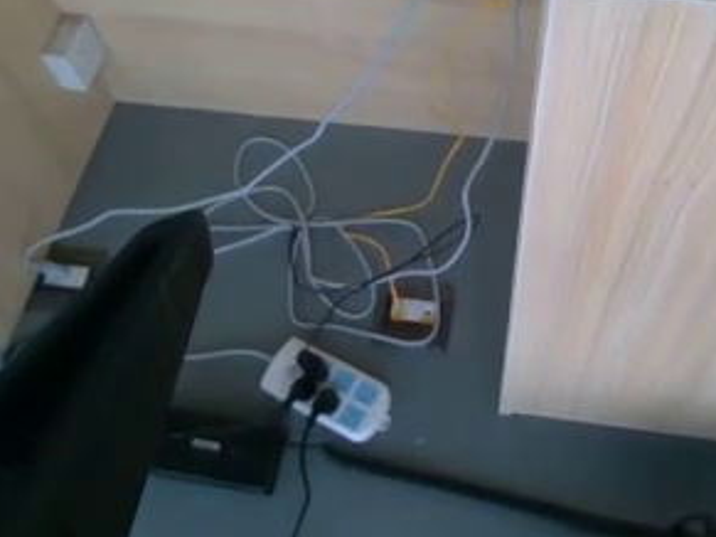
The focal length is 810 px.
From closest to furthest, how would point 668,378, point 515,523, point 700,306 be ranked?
1. point 700,306
2. point 668,378
3. point 515,523

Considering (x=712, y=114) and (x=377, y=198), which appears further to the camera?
(x=377, y=198)

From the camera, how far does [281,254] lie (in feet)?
3.88

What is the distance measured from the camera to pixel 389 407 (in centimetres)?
108.0

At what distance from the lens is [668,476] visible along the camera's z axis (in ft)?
3.27

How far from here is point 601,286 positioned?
0.69 metres

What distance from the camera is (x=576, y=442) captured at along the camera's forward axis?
3.379 feet

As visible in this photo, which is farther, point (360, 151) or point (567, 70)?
point (360, 151)

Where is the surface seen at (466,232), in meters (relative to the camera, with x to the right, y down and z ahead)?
(0.160, -0.049, 1.167)

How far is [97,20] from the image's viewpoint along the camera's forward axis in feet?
3.94

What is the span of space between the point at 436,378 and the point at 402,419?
7.2cm

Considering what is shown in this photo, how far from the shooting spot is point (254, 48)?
1.17 meters

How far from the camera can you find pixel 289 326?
113.6 centimetres

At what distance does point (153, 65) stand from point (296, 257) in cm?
36.1

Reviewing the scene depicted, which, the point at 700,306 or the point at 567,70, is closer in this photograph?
the point at 567,70

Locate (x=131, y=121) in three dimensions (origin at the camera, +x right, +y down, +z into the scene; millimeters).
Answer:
(-339, -223, 1312)

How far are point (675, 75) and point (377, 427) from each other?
0.70m

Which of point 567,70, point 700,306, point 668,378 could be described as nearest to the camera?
point 567,70

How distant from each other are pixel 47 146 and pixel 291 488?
0.58 m

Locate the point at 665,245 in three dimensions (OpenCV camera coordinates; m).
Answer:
(0.243, -0.018, 0.615)

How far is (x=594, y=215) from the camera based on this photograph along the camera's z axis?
60.0cm

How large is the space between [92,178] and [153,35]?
0.768 ft

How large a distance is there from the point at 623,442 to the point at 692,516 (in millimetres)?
122
